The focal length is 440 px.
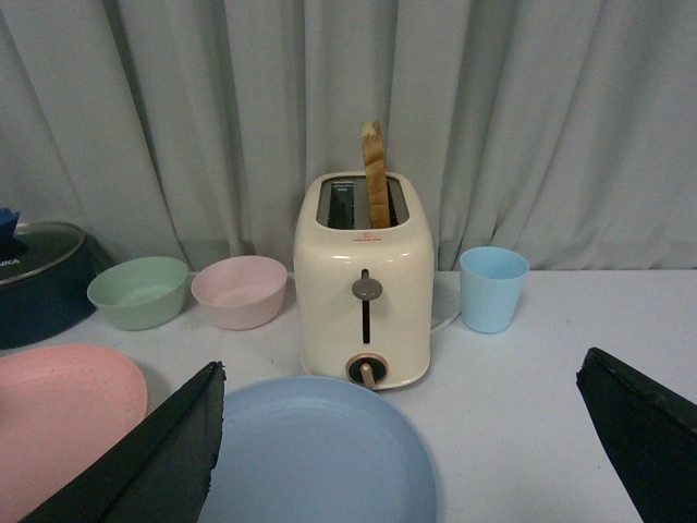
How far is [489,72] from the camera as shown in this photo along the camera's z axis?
0.475 m

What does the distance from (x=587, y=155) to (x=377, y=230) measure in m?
0.308

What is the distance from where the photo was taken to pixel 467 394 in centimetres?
43.1

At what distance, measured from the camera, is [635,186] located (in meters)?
0.535

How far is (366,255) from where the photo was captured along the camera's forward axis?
14.12 inches

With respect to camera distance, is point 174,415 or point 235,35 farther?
point 235,35

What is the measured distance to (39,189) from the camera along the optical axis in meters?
0.558

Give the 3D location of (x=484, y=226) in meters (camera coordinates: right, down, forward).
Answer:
(0.177, -0.053, 0.567)

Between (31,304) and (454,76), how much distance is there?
1.745 ft

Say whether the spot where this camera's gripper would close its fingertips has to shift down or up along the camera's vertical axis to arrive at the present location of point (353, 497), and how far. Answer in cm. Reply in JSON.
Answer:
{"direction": "down", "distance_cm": 15.6}

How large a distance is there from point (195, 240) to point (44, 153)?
0.676 feet

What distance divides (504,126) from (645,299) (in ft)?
0.993

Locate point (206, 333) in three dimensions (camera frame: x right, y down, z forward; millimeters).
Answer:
(-171, 81, 520)

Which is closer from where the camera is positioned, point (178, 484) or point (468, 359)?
point (178, 484)

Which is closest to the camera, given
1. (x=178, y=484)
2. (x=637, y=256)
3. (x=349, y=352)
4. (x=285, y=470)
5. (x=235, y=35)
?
(x=178, y=484)

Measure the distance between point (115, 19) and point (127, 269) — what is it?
0.298 m

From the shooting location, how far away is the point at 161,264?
23.30 inches

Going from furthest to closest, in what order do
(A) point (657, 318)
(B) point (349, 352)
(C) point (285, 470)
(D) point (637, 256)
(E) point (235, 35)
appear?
1. (D) point (637, 256)
2. (A) point (657, 318)
3. (E) point (235, 35)
4. (B) point (349, 352)
5. (C) point (285, 470)

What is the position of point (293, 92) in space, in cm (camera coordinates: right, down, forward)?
(-6.2, -19.5, 48.2)

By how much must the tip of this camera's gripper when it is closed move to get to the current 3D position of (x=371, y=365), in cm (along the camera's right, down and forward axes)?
(1.3, 6.8, 29.8)

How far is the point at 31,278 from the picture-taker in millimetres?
478

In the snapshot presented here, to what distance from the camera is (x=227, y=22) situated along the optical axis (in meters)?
0.439

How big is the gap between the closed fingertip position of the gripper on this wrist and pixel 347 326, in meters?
0.284

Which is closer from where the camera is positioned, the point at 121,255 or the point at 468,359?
the point at 468,359

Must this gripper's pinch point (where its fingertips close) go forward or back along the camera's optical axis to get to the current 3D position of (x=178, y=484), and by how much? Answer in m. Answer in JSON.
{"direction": "back", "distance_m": 0.020}

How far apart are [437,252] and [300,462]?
342 millimetres

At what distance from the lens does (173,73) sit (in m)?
0.479
